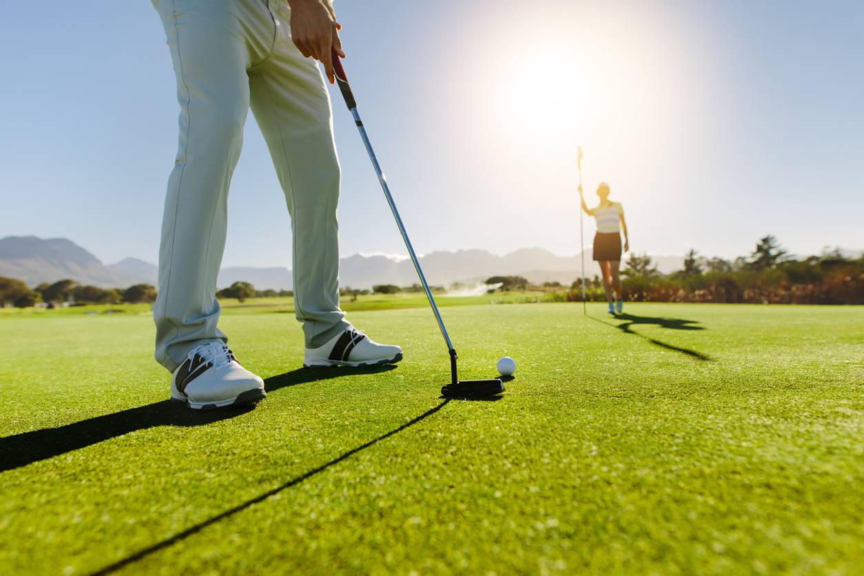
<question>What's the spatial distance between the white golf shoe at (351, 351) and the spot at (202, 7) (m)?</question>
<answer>0.858 metres</answer>
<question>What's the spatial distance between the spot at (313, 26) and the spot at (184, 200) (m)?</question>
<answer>0.500 metres</answer>
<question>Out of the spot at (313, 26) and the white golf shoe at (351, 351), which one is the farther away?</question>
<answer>The white golf shoe at (351, 351)</answer>
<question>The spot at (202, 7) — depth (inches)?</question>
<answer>45.3 inches</answer>
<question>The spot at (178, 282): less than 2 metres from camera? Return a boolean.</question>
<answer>True</answer>
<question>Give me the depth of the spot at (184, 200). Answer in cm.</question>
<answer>113.4 centimetres</answer>
